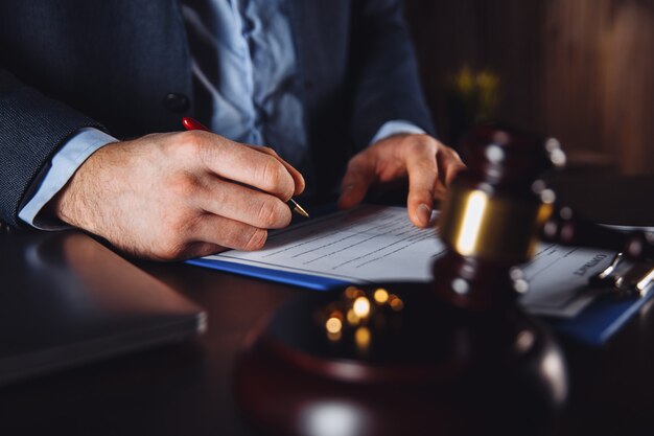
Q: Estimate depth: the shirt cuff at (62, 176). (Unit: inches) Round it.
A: 25 in
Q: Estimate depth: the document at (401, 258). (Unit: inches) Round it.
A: 23 in
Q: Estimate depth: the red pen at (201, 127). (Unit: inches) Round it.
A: 26 in
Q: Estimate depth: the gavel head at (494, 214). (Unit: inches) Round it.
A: 16 in
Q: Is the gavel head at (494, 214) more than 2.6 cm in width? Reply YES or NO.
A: YES
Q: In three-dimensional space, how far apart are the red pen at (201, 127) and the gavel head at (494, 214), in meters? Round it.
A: 0.32 m
